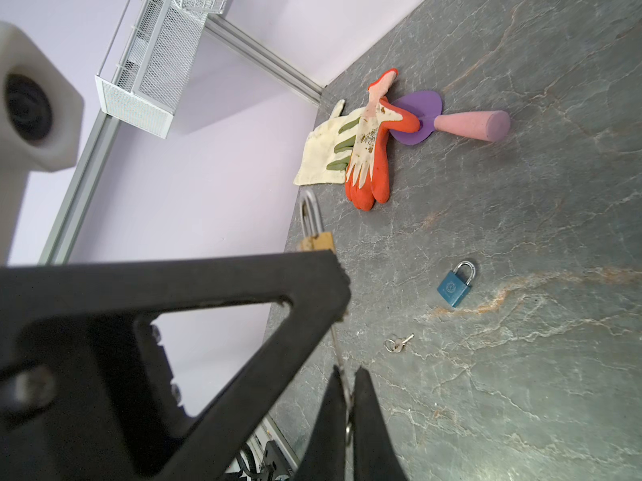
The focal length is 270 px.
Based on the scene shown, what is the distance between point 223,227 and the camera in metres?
0.64

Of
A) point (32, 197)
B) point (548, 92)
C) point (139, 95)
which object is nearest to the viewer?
point (548, 92)

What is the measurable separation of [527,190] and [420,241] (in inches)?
4.67

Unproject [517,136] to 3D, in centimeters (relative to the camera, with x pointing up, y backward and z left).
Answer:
(9.4, -24.1, -19.1)

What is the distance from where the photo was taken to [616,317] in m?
0.16

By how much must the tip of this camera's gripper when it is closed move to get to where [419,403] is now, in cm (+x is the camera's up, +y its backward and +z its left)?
(-10.6, -17.3, -9.2)

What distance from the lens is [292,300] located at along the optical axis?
0.233 ft

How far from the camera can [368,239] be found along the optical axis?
1.306 ft

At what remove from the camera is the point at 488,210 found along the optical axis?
0.25 meters

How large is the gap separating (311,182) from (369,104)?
210 mm

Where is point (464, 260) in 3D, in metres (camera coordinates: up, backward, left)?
(-0.019, -0.260, -0.145)

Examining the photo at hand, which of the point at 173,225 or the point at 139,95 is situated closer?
the point at 139,95

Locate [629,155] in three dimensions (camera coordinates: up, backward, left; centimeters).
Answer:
(5.7, -16.9, -22.1)

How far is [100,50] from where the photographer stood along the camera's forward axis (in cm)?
54.5

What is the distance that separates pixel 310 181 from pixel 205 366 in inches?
17.06

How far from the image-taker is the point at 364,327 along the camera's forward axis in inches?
14.28

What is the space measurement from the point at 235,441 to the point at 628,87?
12.30 inches

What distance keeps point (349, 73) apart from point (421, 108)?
31.4 centimetres

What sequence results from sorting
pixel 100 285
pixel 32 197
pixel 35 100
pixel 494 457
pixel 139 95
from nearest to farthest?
1. pixel 100 285
2. pixel 35 100
3. pixel 494 457
4. pixel 139 95
5. pixel 32 197

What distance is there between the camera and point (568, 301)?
18.3cm

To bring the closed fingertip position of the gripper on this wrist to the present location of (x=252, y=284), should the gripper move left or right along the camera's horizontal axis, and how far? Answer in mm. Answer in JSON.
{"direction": "left", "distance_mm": 25}

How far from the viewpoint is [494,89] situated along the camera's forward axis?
27.4cm

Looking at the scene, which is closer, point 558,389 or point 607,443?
point 607,443

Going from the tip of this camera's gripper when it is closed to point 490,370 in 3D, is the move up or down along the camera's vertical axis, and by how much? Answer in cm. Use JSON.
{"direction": "down", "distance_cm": 5.6}

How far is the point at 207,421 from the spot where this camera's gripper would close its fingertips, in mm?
48

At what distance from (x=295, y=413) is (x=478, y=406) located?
1.045ft
